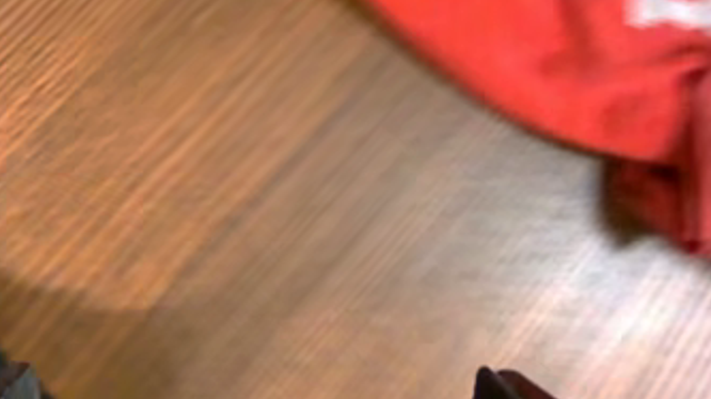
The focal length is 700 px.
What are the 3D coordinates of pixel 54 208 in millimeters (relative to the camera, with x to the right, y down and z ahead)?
(-75, 2, 166)

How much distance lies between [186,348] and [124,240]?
1.25 inches

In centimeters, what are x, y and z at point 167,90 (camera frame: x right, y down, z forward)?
(-4.9, -2.9, 17.7)

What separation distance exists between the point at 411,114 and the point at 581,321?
0.08 meters

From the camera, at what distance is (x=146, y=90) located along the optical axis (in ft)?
0.57

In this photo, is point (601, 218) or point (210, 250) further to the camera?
point (601, 218)

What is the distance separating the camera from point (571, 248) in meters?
0.22

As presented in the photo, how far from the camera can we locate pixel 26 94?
16.4 centimetres

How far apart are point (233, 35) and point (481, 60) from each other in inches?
2.82

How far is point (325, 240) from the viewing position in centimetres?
19.0

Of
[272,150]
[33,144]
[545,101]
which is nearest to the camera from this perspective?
[33,144]

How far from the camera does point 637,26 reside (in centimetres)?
21.2

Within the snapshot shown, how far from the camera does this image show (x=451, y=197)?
0.669ft

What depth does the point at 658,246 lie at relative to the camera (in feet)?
0.75

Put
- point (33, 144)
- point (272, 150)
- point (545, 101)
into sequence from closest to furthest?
point (33, 144) < point (272, 150) < point (545, 101)

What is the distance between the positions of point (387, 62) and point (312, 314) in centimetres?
7.4

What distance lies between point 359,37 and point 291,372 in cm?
9.4

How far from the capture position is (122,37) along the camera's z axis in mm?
173

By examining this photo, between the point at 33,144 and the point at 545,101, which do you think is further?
the point at 545,101

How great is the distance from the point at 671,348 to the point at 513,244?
0.203ft

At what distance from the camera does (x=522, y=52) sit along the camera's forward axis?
205 millimetres

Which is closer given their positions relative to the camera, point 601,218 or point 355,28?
point 355,28

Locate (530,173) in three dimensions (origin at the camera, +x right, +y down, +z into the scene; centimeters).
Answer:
(5.1, -0.8, 21.3)
